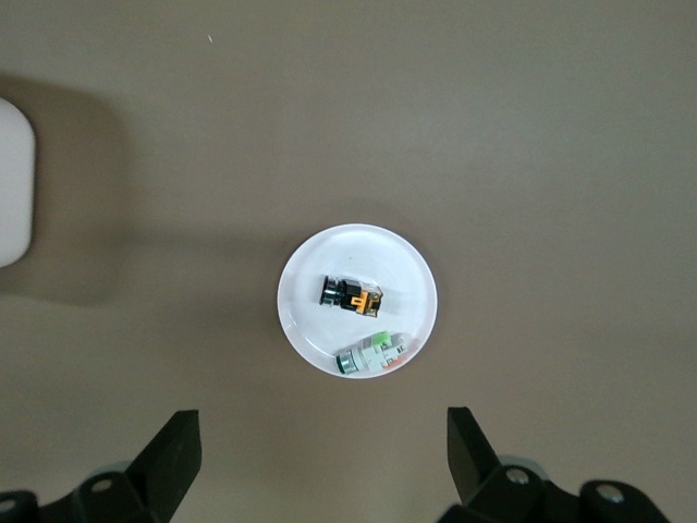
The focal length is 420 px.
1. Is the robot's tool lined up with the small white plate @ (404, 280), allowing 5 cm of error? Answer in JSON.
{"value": false}
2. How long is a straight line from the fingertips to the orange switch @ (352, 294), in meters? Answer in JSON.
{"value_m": 0.302}
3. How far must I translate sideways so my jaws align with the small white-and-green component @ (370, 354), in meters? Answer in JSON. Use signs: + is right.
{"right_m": 0.036}
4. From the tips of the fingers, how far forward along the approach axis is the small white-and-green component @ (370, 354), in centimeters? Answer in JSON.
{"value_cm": 30.6}
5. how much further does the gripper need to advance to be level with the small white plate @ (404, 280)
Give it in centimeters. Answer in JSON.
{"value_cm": 32.5}
